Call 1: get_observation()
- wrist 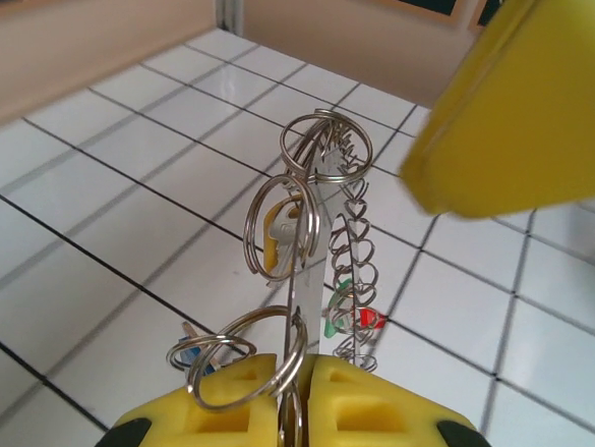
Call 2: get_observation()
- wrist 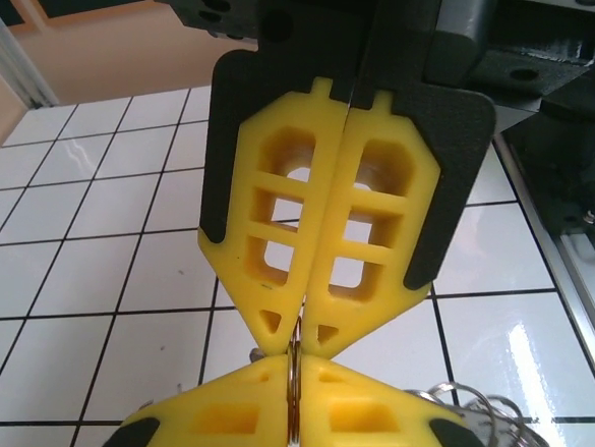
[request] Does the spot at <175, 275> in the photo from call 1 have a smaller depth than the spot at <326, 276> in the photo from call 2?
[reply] No
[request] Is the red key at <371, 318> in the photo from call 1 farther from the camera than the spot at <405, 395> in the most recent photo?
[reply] Yes
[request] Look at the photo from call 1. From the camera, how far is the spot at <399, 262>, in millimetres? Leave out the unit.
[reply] 414
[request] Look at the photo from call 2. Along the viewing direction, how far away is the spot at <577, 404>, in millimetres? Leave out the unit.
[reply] 281
